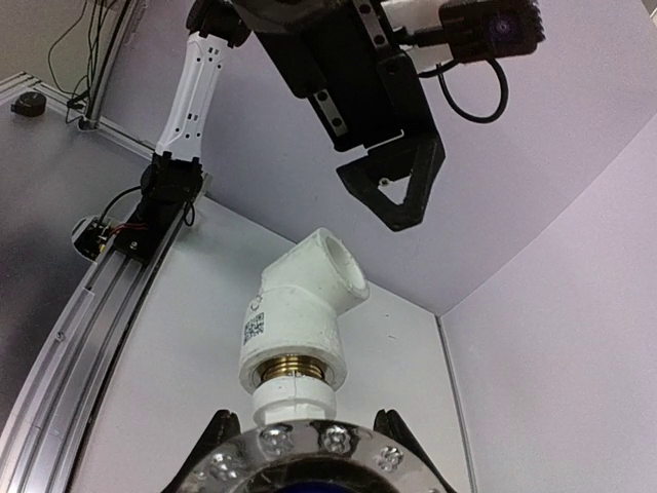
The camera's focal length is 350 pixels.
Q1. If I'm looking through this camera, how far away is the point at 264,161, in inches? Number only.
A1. 28.0

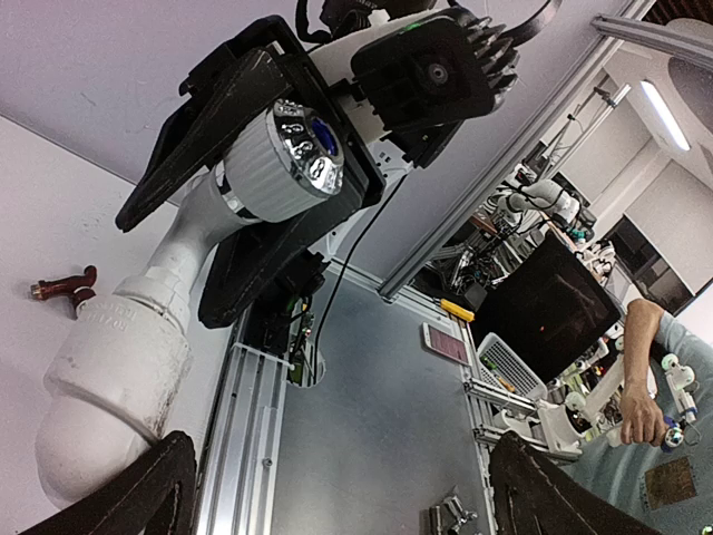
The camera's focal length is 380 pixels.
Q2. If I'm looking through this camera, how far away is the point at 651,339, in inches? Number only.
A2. 24.9

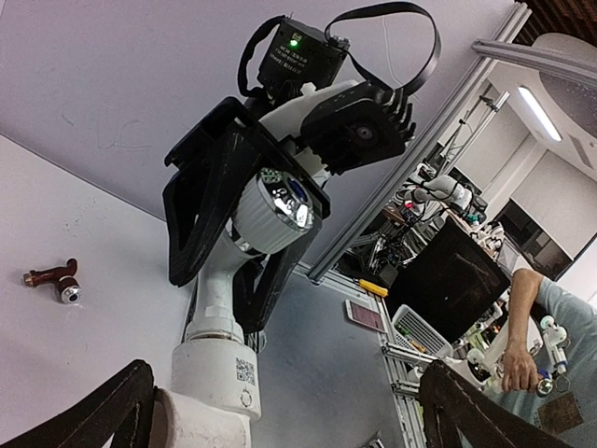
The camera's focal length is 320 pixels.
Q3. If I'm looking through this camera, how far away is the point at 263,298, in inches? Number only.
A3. 6.0

